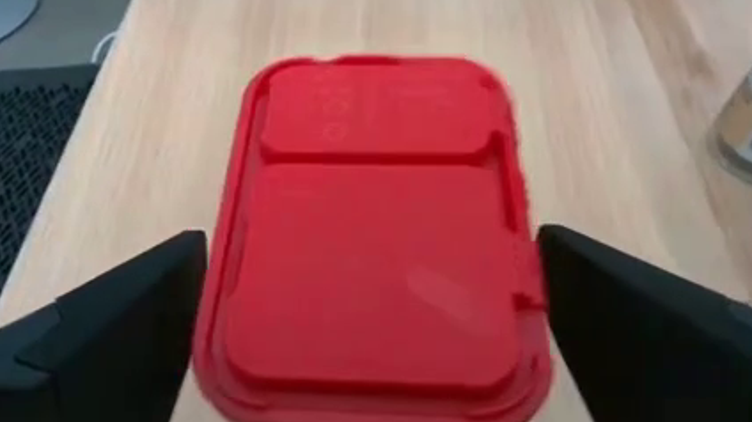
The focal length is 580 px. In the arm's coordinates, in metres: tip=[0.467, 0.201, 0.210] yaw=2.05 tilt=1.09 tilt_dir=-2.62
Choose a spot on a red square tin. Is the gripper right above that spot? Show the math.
Red square tin: pixel (376, 247)
Going straight down, the gripper lands at: (380, 255)
Error right in the picture ≈ -0.001 m
Error up in the picture ≈ -0.014 m
Picture right, in the arm's axes = (cos(yaw), sin(yaw)) = (cos(2.05), sin(2.05)) = (-0.461, 0.887)
Picture up, in the arm's axes = (-sin(yaw), cos(yaw)) = (-0.887, -0.461)
Move = error right × picture right + error up × picture up = -0.001 × (-0.461, 0.887) + (-0.014) × (-0.887, -0.461) = (0.013, 0.006) m
Goal = tip + move = (0.467, 0.201) + (0.013, 0.006) = (0.480, 0.207) m
Distance to move = √(0.013² + 0.006²) = 0.014 m
Lined up (within 0.02 m)? 0.014 < 0.02, so yes
